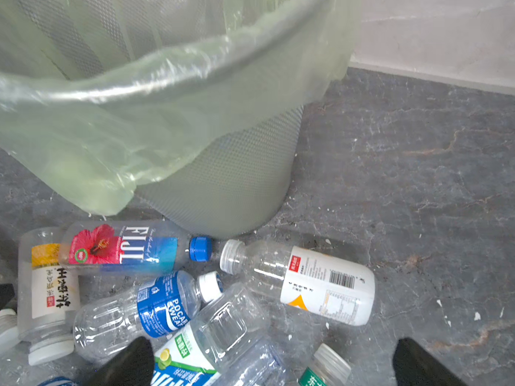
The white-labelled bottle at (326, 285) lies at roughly 277 mm from the camera.
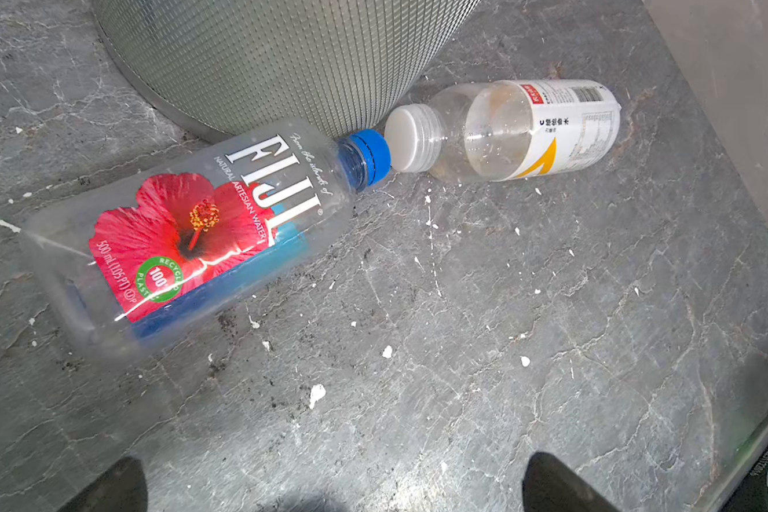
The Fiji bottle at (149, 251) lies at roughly 145 mm from the camera.
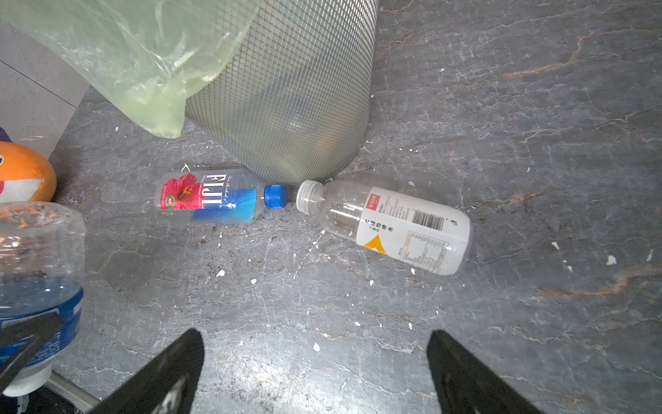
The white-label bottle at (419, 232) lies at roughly 224 mm from the camera.
